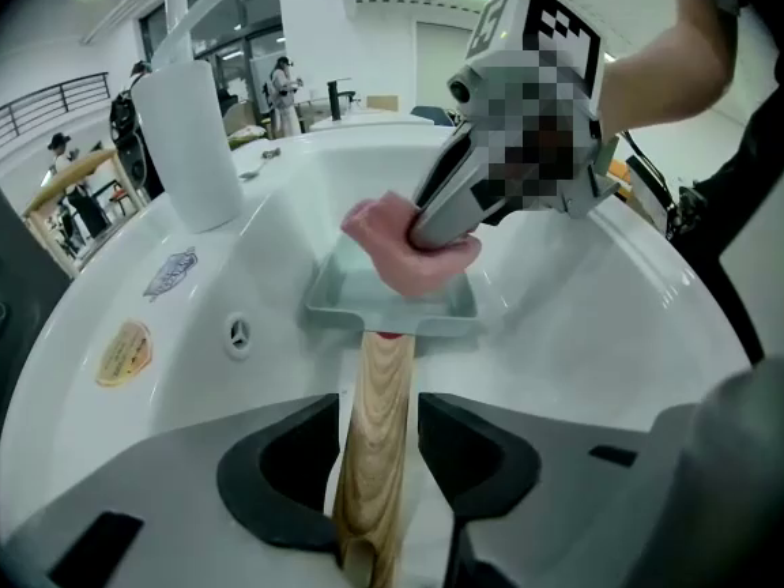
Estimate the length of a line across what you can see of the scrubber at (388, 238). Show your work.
True size ≈ 9.3 cm
Endpoints: (346, 215), (455, 276)
Size in pixels = √((455 − 346)² + (276 − 215)²) = 125 px
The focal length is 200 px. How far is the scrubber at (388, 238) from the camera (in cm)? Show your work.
Distance = focal length × true size / size in pixels = 200 × 9.3 / 125 = 14.9 cm
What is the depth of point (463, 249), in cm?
15.0
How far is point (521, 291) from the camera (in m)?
0.244
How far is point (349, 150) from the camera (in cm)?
27.5
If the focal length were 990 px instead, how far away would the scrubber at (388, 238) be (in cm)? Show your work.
Distance = focal length × true size / size in pixels = 990 × 9.3 / 125 = 73.7 cm
